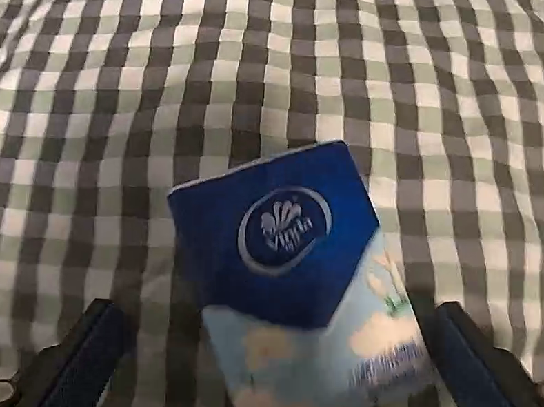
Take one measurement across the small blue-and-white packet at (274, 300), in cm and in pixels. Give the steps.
Physical size ≈ 5.1 cm
Opposite edges: (205, 325), (392, 260)
Apparent size = √((392 − 205)² + (325 − 260)²) = 198 px
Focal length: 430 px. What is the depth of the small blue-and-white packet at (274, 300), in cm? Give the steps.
Distance from the camera = focal length × physical size / apparent size = 430 × 5.1 / 198 = 11.1 cm
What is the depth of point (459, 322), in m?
0.097
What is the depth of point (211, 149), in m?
0.142
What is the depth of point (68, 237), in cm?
13.1
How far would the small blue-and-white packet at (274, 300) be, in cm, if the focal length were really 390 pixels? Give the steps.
Distance from the camera = focal length × physical size / apparent size = 390 × 5.1 / 198 = 10.0 cm
